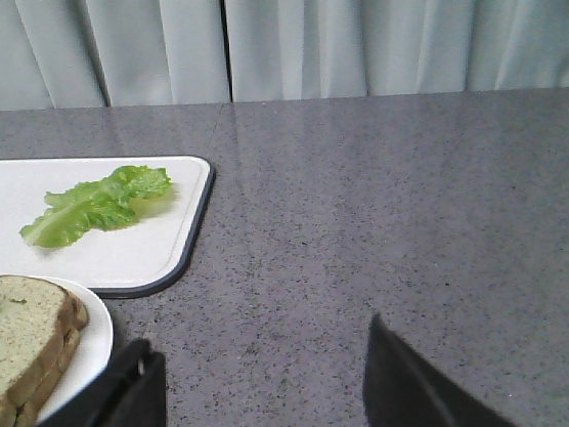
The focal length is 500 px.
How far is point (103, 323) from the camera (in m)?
0.375
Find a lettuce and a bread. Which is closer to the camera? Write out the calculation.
Lettuce: pixel (103, 204), depth ≈ 50.2 cm
Bread: pixel (10, 328), depth ≈ 34.2 cm
Comparison: 34.2 < 50.2
Closer: bread
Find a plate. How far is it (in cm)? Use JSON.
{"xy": [89, 360], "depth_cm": 35.7}
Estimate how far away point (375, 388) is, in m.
0.106
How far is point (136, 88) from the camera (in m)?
0.771
